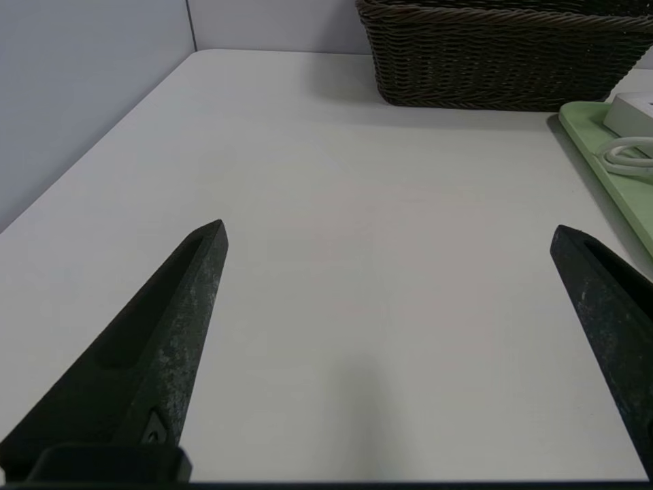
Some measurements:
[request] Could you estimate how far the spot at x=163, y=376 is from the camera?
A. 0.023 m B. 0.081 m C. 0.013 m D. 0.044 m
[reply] B
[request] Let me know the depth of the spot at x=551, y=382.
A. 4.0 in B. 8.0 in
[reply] B
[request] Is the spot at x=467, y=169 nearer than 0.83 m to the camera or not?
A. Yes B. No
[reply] A
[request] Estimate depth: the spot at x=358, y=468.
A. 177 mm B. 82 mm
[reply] A
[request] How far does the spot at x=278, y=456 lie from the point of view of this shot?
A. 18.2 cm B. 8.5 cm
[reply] A
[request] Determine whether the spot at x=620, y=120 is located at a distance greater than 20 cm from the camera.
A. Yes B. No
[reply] A
